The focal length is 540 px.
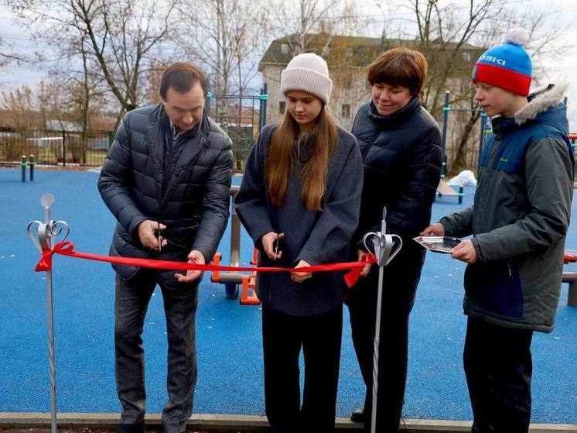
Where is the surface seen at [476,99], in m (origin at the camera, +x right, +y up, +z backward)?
(0.84, 0.52, -2.42)

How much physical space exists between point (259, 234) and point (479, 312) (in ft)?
3.42

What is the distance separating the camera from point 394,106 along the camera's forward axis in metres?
2.56

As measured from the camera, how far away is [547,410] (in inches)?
135

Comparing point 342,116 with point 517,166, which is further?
point 342,116

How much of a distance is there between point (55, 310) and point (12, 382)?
1.59m

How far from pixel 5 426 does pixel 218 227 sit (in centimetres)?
164

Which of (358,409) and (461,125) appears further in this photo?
(461,125)

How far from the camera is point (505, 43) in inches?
96.3

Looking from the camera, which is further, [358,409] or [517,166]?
[358,409]

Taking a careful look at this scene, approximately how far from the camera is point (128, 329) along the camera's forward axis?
2.71 m

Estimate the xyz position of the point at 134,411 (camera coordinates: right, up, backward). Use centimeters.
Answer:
(-78, -99, -277)

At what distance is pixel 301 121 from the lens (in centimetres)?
243

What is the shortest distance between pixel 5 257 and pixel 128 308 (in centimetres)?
515

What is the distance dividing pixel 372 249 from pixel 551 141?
2.92ft

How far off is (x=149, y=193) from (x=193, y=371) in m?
0.97

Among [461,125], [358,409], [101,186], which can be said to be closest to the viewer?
[101,186]

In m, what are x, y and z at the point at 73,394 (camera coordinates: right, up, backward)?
(-1.34, -1.11, -3.39)

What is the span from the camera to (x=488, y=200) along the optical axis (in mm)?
2410

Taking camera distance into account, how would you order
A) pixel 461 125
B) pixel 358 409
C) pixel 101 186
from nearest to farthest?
pixel 101 186, pixel 358 409, pixel 461 125

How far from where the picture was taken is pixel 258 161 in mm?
2561

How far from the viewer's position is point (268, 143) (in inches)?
99.6

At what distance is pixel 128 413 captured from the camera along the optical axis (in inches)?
109
